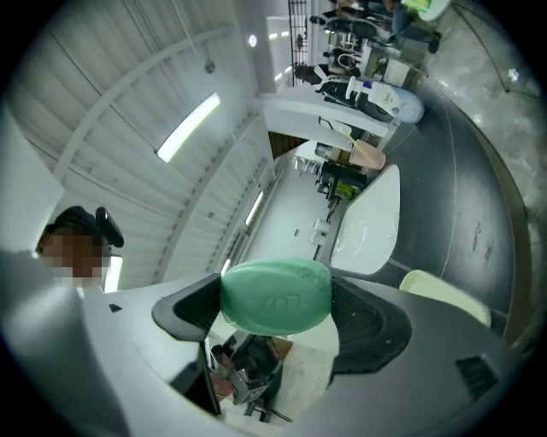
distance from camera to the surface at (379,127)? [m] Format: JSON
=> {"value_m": 1.617}
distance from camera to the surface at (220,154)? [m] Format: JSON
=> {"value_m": 2.355}
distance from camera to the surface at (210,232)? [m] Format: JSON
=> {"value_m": 3.038}
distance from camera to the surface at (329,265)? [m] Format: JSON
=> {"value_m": 0.539}
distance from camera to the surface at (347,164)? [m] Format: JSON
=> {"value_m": 3.078}
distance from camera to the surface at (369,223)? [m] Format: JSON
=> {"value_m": 0.329}
